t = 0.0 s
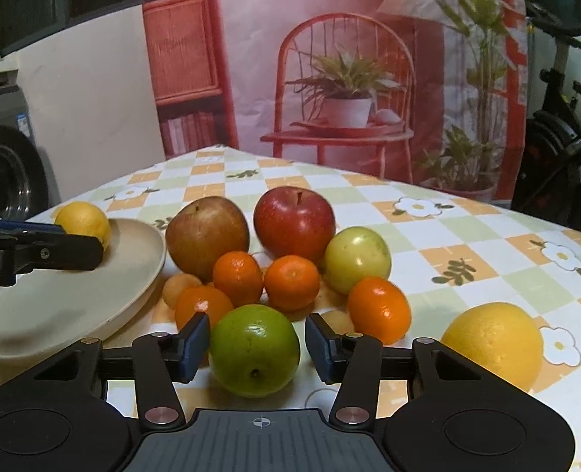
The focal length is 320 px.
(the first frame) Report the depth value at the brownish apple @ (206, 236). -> 23.1 centimetres
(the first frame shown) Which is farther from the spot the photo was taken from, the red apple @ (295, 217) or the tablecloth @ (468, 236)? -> The tablecloth
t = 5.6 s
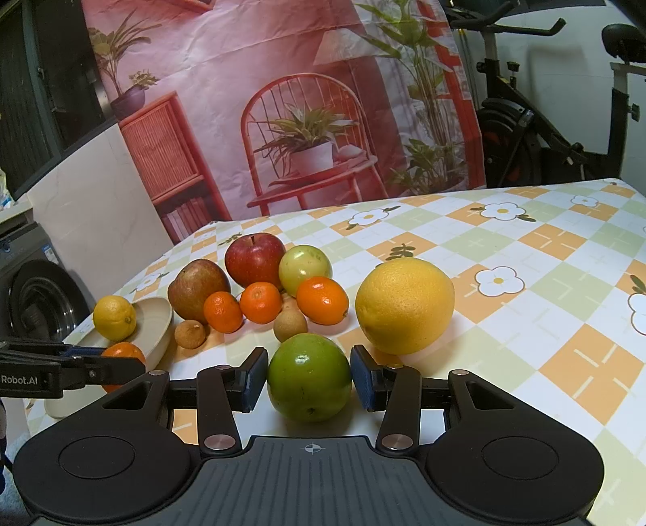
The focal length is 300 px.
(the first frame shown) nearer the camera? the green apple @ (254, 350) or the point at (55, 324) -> The green apple @ (254, 350)
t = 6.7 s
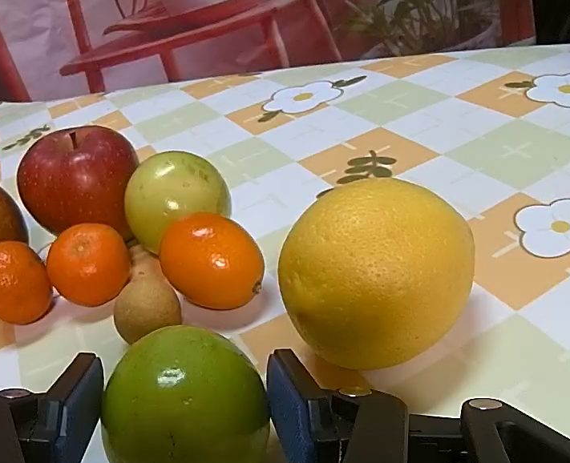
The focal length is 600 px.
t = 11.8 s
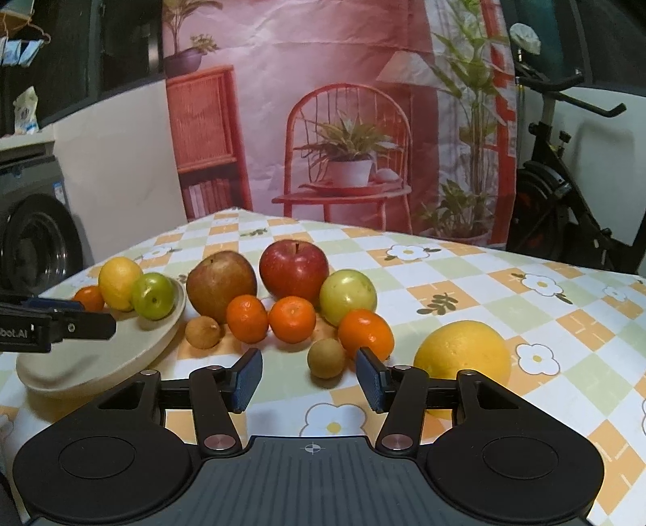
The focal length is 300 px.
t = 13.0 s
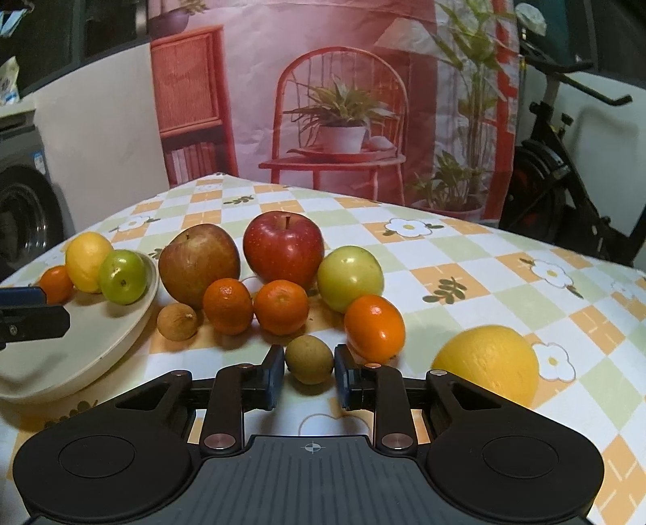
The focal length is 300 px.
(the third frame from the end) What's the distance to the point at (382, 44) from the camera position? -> 113.6 centimetres
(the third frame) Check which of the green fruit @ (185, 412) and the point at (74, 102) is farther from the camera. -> The point at (74, 102)
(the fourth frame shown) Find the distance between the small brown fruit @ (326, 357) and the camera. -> 20.1 centimetres
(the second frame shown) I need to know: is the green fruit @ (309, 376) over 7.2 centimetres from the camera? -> Yes
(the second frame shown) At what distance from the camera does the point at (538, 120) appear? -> 79.6 centimetres
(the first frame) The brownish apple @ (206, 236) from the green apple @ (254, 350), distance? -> 12.0 centimetres
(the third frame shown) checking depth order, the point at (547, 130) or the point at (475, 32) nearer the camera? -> The point at (547, 130)
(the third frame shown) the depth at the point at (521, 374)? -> 18.0 centimetres
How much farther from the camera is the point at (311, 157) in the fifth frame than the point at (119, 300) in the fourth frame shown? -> 60.1 centimetres
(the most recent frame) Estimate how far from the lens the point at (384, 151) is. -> 90.8 centimetres
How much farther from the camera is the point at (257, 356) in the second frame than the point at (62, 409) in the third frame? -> 3.1 centimetres
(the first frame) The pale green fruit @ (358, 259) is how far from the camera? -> 21.7 centimetres
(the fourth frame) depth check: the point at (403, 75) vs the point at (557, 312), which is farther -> The point at (403, 75)
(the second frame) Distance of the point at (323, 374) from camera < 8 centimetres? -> No
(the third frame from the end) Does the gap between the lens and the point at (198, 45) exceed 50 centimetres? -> Yes
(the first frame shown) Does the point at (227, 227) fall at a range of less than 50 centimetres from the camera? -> Yes
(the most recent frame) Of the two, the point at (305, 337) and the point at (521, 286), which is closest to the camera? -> The point at (305, 337)
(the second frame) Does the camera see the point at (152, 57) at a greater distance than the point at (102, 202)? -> No
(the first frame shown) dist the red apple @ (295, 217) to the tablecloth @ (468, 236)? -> 19.9 centimetres
